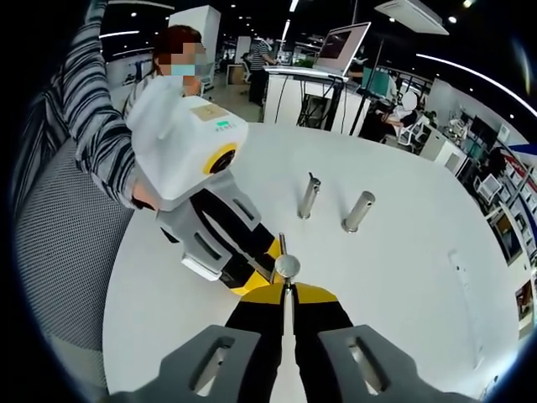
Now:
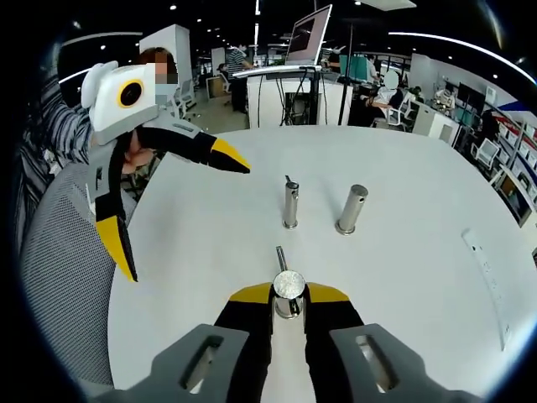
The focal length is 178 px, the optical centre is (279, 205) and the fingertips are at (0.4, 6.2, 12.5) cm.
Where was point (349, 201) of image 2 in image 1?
[358, 204]
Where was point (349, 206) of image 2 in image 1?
[357, 208]
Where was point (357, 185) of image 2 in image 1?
[367, 192]
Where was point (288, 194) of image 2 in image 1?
[310, 188]
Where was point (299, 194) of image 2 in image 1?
[319, 190]
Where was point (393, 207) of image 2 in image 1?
[393, 218]
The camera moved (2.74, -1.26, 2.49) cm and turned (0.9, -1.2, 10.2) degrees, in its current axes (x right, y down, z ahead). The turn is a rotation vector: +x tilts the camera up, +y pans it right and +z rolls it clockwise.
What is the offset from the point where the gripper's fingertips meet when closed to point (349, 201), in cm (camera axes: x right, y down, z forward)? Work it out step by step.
In image 1: (358, 204)
Lens distortion: too large to triangulate
Depth: about 18.1 cm
Right of the camera: about 7.5 cm
Down from the camera: about -0.5 cm
Offset = (right, down, depth) - fingertips = (7.5, -0.5, 18.1) - (0.4, 6.2, 12.5) = (7.1, -6.7, 5.6) cm
Between the fingers? no
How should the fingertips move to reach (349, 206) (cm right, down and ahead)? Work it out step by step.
In image 1: (357, 208)
Lens distortion: too large to triangulate
Depth: about 18.3 cm
Right of the camera: about 7.6 cm
Down from the camera: about 0.1 cm
Offset = (right, down, depth) - fingertips = (7.6, 0.1, 18.3) - (0.4, 6.2, 12.5) = (7.2, -6.1, 5.8) cm
Between the fingers? no
